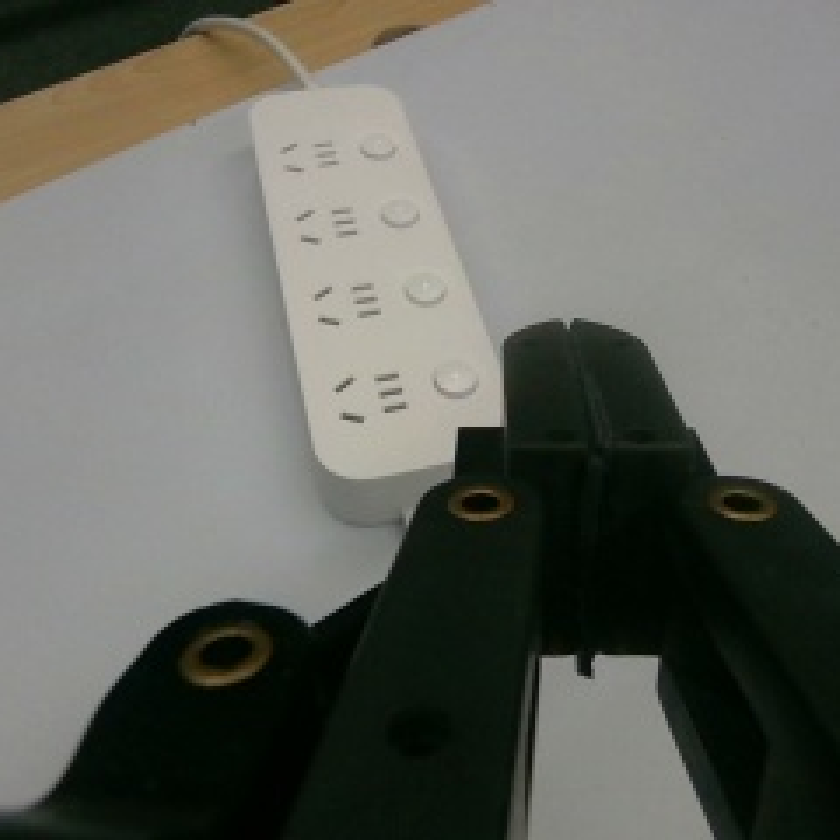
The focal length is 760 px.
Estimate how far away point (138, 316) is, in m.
0.303
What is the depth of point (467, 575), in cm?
6.7
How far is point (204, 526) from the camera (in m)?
0.257
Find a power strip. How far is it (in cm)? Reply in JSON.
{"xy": [393, 351], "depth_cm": 26.2}
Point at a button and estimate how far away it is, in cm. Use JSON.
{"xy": [456, 379], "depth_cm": 25.7}
